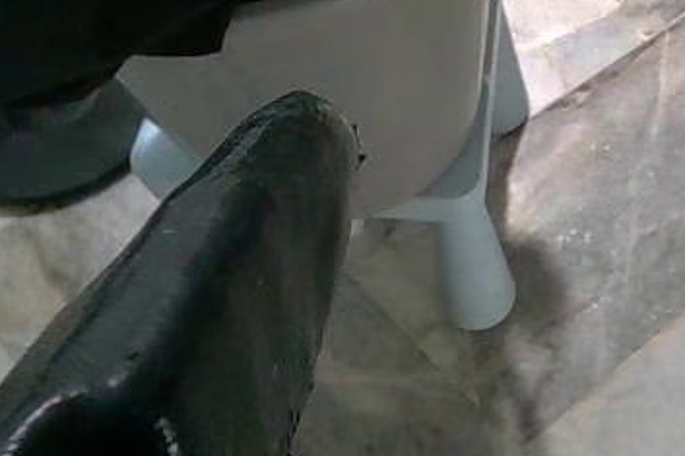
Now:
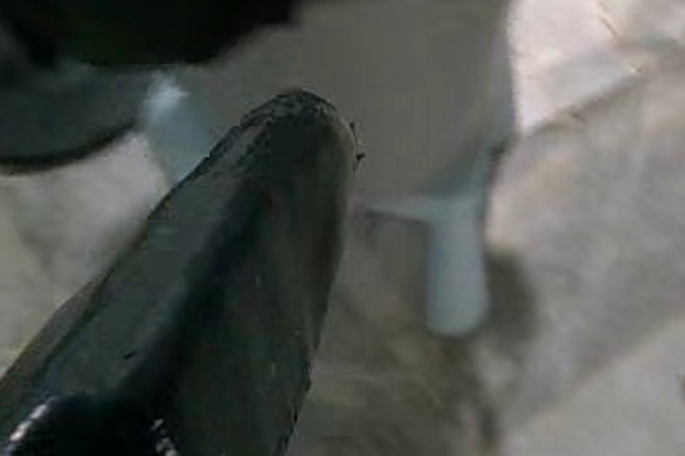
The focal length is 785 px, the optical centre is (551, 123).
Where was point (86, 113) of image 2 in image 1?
[93, 146]
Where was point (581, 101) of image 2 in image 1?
[589, 74]
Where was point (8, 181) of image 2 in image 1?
[27, 222]
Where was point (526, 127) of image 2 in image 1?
[535, 106]
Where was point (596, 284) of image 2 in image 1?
[625, 262]
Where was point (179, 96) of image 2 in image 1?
[164, 123]
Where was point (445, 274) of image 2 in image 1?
[463, 271]
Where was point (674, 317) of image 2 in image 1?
out of view
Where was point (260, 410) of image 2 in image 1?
on the gripper
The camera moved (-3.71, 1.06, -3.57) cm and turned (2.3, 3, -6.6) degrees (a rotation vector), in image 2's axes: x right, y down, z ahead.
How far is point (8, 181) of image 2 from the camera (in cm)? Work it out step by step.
In image 1: (27, 222)
Lens distortion: small
With the camera's turn undone = (27, 222) rotated by (-2.3, -3, 6.6) degrees = (-47, 192)
Disparity in x = -47 - 8 = -55 px
Pixels from centre = -47 - 551 = -598 px
Depth = (focal length * move right - pixels from centre * move ahead) / disparity = (785 * (-3.71) - (-598) * (-3.57)) / (-55) = (-2912.35 - 2134.86) / (-55) = -5047.21 / (-55) = 91.8 cm
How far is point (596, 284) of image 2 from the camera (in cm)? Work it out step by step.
In image 1: (625, 262)
Lens distortion: small
With the camera's turn undone = (625, 262) rotated by (-2.3, -3, 6.6) degrees = (566, 299)
Disparity in x = 566 - 596 = -30 px
Pixels from centre = 566 - 551 = 15 px
Depth = (focal length * move right - pixels from centre * move ahead) / disparity = (785 * (-3.71) - 15 * (-3.57)) / (-30) = (-2912.35 - (-53.55)) / (-30) = -2858.8 / (-30) = 95.3 cm
